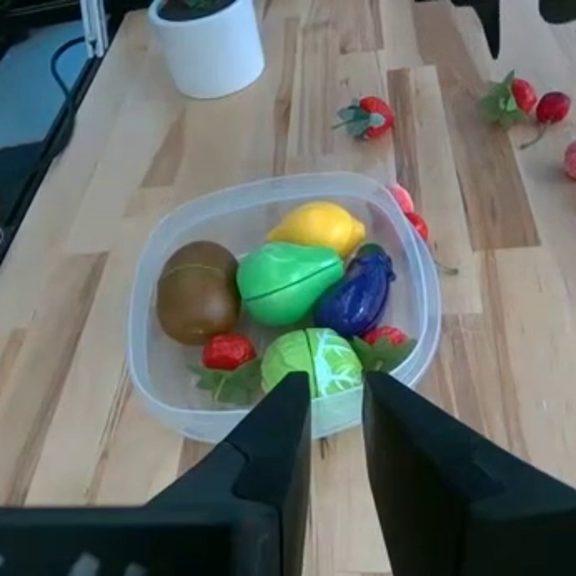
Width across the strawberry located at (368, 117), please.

4.4 cm.

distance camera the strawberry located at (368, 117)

42.4 cm.

